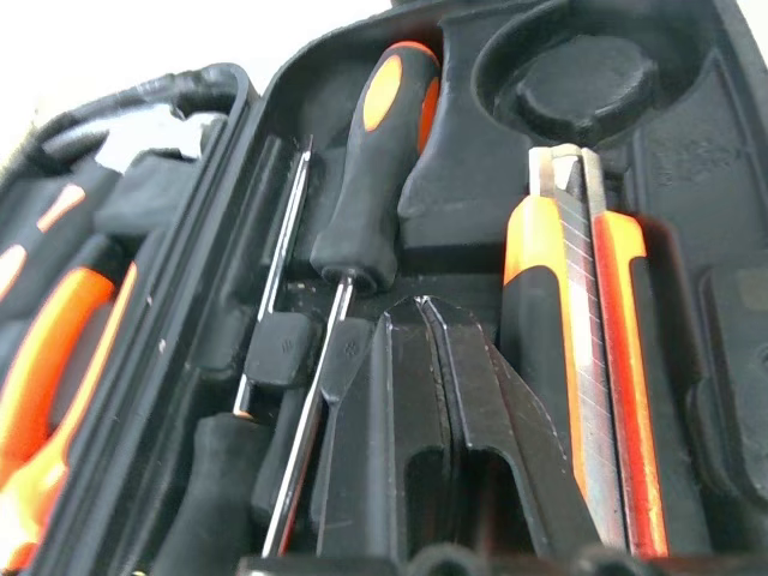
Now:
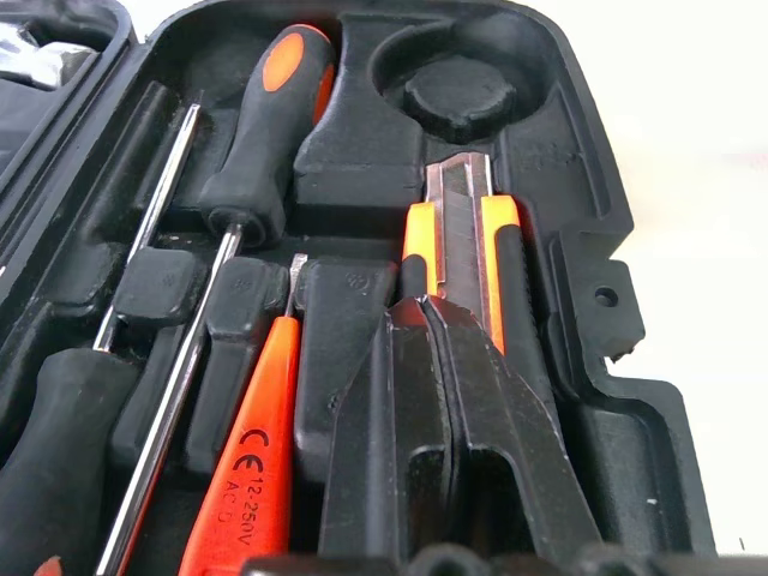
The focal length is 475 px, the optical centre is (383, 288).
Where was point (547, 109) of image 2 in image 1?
[699, 91]
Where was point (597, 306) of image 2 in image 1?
[764, 378]
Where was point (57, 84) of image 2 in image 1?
[198, 155]
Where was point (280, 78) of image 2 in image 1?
[379, 113]
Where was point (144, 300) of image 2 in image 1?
[268, 367]
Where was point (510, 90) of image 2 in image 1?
[649, 68]
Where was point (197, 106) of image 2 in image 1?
[308, 154]
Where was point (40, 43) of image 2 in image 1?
[186, 115]
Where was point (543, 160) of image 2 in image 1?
[691, 162]
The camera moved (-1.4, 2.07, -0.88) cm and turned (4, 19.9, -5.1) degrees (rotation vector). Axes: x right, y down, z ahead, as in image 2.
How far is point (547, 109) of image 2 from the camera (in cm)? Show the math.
Match in image 1: (699, 91)
Lens distortion: small
Corrected for the turn = (699, 91) rotated by (-4, -19.9, 5.1) degrees = (507, 172)
Parallax in y = 172 - 109 = 63 px
Pixels from centre = 172 - 288 = -116 px
Depth = (focal length * move down - pixels from centre * move ahead) / parallax = (475 * 2.07 - (-116) * (-0.88)) / 63 = (983.25 - 102.08) / 63 = 881.17 / 63 = 14.0 cm
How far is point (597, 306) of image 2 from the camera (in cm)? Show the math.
Match in image 1: (764, 378)
Lens distortion: too large to triangulate
Depth ~ 10.1 cm
